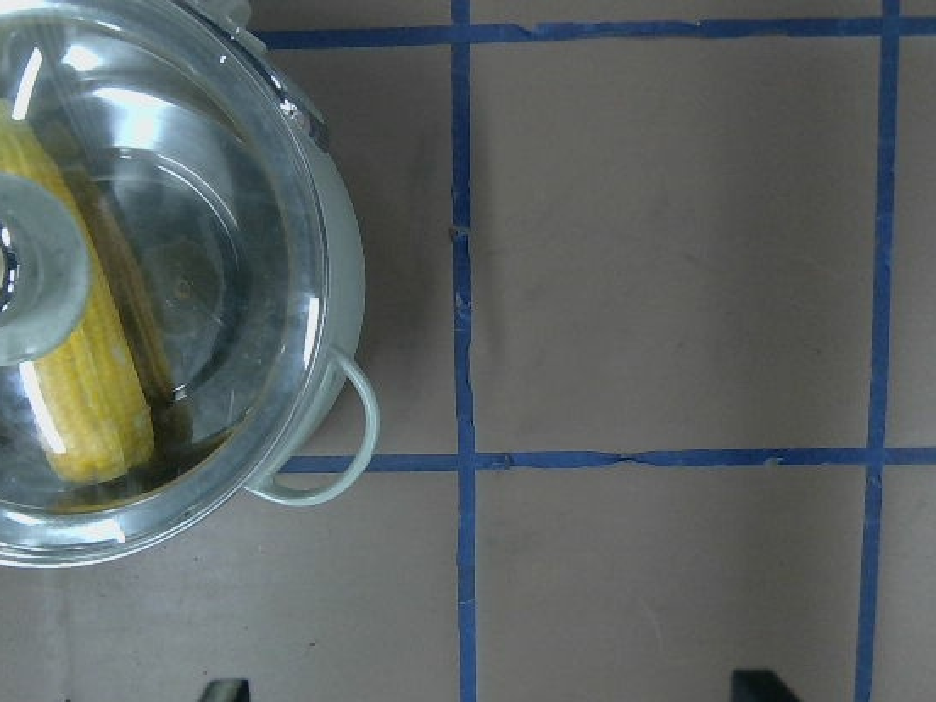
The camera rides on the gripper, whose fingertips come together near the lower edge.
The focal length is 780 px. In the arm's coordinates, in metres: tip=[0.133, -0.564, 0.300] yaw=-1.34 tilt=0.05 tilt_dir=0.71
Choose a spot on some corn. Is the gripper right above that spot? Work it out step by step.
Corn: pixel (87, 397)
Going straight down, the gripper lands at: (461, 480)
Error right in the picture ≈ -0.169 m
Error up in the picture ≈ 0.056 m
Picture right, in the arm's axes = (cos(yaw), sin(yaw)) = (cos(-1.34), sin(-1.34)) = (0.229, -0.973)
Picture up, in the arm's axes = (-sin(yaw), cos(yaw)) = (0.973, 0.229)
Move = error right × picture right + error up × picture up = -0.169 × (0.229, -0.973) + 0.056 × (0.973, 0.229) = (0.016, 0.177) m
Target = tip + move = (0.133, -0.564) + (0.016, 0.177) = (0.149, -0.387) m
Distance to move = √(0.016² + 0.177²) = 0.178 m
Lined up (within 0.02 m)? 0.178 ≥ 0.02, so no
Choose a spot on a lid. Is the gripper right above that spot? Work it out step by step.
Lid: pixel (105, 245)
Going straight down, the gripper lands at: (461, 480)
Error right in the picture ≈ -0.182 m
Error up in the picture ≈ 0.133 m
Picture right, in the arm's axes = (cos(yaw), sin(yaw)) = (cos(-1.34), sin(-1.34)) = (0.229, -0.973)
Picture up, in the arm's axes = (-sin(yaw), cos(yaw)) = (0.973, 0.229)
Move = error right × picture right + error up × picture up = -0.182 × (0.229, -0.973) + 0.133 × (0.973, 0.229) = (0.088, 0.208) m
Target = tip + move = (0.133, -0.564) + (0.088, 0.208) = (0.221, -0.356) m
Distance to move = √(0.088² + 0.208²) = 0.226 m
Lined up (within 0.02 m)? 0.226 ≥ 0.02, so no
